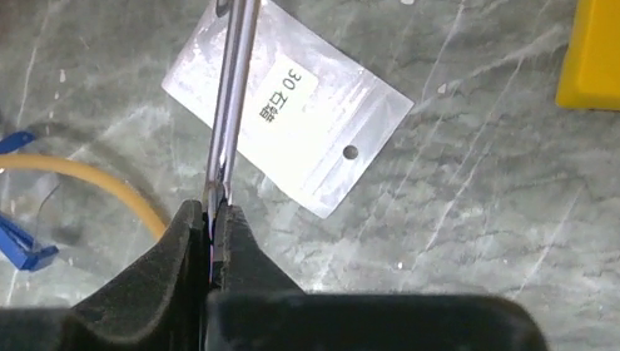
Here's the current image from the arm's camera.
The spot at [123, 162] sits 257 mm from the camera.
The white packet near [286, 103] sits 223 mm from the camera.
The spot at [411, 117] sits 210 mm from the camera.
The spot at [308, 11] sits 217 mm from the camera.
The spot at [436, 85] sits 206 mm from the camera.
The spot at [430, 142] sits 210 mm from the camera.
